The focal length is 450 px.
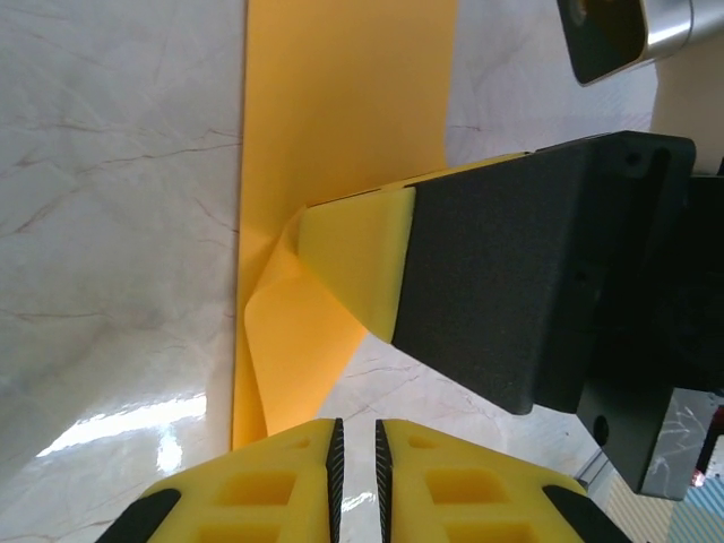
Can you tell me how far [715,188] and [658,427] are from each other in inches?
1.83

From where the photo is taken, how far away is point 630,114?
1.303 feet

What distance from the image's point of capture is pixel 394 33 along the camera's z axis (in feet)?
0.489

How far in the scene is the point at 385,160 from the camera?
6.14 inches

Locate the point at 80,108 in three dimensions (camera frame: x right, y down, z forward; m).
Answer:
(-0.054, -0.032, 0.086)

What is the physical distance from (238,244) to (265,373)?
39 mm

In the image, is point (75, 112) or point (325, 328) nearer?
point (75, 112)

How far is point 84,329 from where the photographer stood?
9.3 centimetres

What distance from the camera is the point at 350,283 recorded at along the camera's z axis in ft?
0.353

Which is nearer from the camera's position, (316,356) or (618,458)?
(618,458)

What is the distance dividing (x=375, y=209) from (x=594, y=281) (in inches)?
1.87

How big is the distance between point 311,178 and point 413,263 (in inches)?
2.04

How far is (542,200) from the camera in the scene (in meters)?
0.082

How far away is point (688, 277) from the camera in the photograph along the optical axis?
0.083 m

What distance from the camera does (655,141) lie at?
8.3cm

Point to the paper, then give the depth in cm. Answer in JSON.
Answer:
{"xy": [339, 113], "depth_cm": 13.7}

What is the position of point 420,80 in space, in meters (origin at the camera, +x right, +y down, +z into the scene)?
(0.024, -0.071, 0.163)
